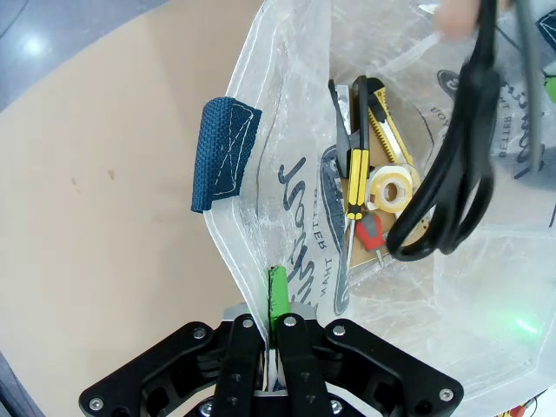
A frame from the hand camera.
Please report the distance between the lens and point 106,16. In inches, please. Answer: It's 13.2 in away.
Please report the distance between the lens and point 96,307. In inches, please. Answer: It's 14.2 in away.
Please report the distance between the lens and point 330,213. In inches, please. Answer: It's 8.8 in away.
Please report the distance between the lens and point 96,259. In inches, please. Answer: It's 14.0 in away.
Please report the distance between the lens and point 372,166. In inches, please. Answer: It's 14.3 in away.
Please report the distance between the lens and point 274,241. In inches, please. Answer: It's 6.4 in away.
